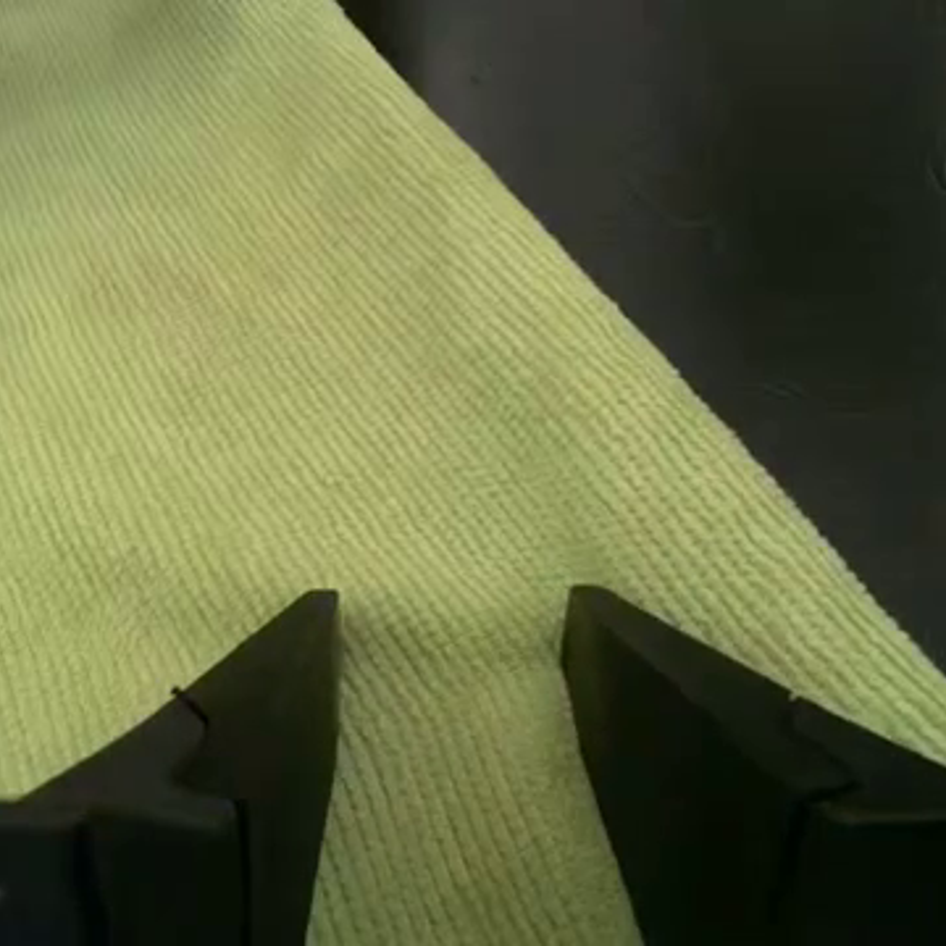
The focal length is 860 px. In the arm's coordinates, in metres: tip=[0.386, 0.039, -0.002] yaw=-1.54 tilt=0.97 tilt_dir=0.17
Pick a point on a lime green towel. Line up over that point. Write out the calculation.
Lime green towel: at (151, 356)
Going straight down, the gripper lands at: (452, 630)
Error right in the picture ≈ -0.048 m
Error up in the picture ≈ 0.053 m
Picture right, in the arm's axes = (cos(yaw), sin(yaw)) = (cos(-1.54), sin(-1.54)) = (0.031, -1.000)
Picture up, in the arm's axes = (-sin(yaw), cos(yaw)) = (1.000, 0.031)
Move = error right × picture right + error up × picture up = -0.048 × (0.031, -1.000) + 0.053 × (1.000, 0.031) = (0.052, 0.050) m
Target = tip + move = (0.386, 0.039) + (0.052, 0.050) = (0.438, 0.089) m
Distance to move = √(0.052² + 0.050²) = 0.072 m
Lined up to begin with (within 0.02 m)? 0.072 ≥ 0.02, so no
